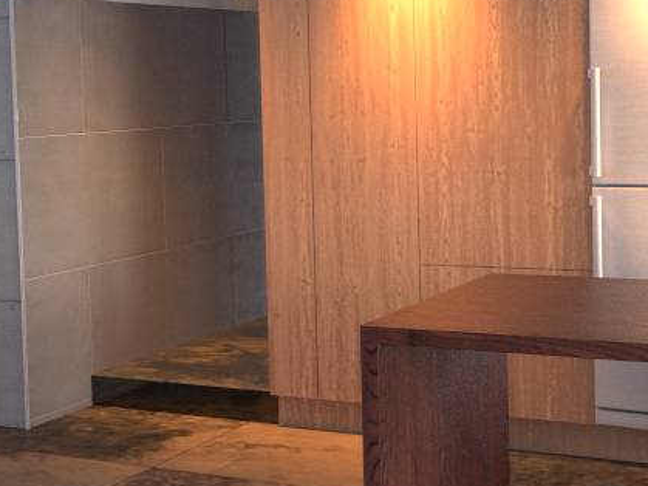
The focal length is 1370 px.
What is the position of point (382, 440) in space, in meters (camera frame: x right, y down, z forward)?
(0.17, 0.57, 4.00)

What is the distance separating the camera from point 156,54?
772 cm

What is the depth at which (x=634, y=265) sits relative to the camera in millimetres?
5805

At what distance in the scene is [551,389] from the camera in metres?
6.09

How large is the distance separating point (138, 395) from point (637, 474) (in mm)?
2620

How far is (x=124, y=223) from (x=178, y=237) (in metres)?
0.57

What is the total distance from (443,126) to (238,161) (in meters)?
2.66

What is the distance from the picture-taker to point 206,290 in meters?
8.29

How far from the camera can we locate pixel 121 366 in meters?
7.46

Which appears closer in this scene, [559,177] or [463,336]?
[463,336]

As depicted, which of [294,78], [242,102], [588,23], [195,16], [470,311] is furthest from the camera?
[242,102]

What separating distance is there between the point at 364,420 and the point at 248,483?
1.90 metres

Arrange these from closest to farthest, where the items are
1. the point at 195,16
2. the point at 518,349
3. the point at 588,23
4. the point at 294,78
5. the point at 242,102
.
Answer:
1. the point at 518,349
2. the point at 588,23
3. the point at 294,78
4. the point at 195,16
5. the point at 242,102

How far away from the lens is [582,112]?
5880mm

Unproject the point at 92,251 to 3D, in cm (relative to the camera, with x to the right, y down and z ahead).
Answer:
(-123, 4, 722)

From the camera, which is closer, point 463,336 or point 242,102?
point 463,336

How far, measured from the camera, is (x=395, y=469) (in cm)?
409

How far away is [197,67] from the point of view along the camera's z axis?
8116 mm

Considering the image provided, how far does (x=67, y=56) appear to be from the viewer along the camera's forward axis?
6.96 meters

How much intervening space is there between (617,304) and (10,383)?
3.58 metres

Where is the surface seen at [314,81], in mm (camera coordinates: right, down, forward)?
(-45, -761, 6416)

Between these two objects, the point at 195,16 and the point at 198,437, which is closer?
the point at 198,437

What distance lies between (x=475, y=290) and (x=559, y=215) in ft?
4.95
